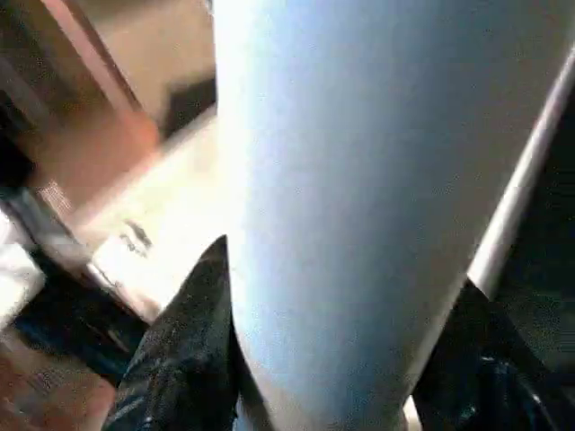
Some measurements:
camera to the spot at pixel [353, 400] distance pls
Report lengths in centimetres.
6.8 centimetres
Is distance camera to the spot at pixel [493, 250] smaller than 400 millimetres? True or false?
true
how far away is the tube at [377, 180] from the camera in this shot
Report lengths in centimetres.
4.6 centimetres
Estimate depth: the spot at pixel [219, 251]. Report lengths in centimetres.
8.6 centimetres
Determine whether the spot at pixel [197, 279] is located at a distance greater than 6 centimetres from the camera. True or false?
true
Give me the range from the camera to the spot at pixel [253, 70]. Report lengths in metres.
0.045 metres
